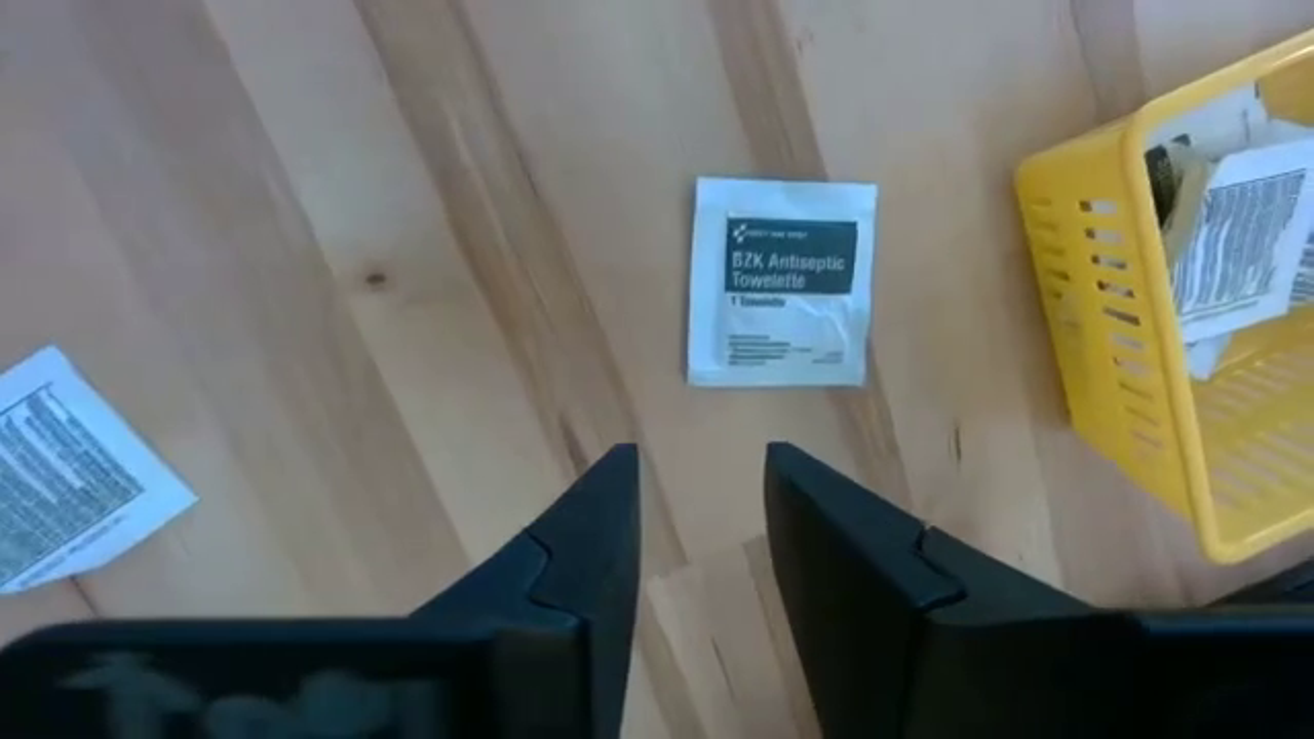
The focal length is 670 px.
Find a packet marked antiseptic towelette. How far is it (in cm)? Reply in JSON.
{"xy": [777, 278], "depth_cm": 18.5}
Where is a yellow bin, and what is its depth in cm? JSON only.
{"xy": [1150, 308], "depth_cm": 14.9}
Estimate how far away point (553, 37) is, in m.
0.164
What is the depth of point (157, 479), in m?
0.171
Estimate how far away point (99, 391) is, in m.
0.165
